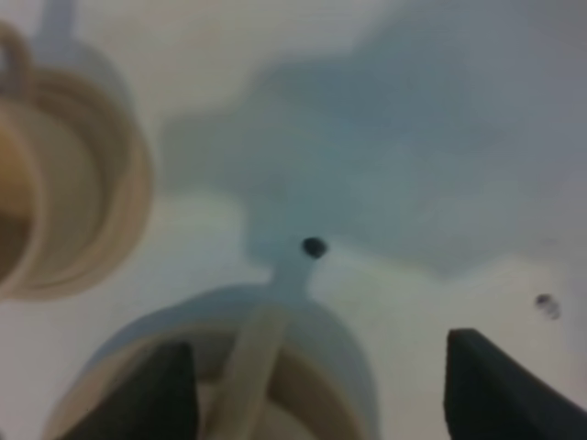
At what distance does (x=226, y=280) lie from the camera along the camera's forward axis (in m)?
0.18

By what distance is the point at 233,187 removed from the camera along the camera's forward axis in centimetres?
17.9

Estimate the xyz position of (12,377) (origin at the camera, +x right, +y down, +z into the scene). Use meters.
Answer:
(-0.093, 0.051, 0.185)

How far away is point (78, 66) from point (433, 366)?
0.485 ft

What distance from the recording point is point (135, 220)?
0.18m

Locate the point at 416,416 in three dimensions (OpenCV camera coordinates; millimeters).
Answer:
(40, 64, 184)

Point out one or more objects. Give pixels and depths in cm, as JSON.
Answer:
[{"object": "handle", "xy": [252, 361], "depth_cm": 16.8}]

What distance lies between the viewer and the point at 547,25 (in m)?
0.17

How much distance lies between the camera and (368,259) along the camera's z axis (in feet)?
0.59

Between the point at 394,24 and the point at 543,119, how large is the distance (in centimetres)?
5.5

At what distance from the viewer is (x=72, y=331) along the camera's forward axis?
184 millimetres

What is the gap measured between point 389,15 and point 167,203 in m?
0.09

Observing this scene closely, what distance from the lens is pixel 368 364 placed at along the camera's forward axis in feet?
0.60

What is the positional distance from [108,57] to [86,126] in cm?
2.3

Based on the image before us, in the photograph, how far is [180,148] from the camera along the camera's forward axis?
0.18 metres
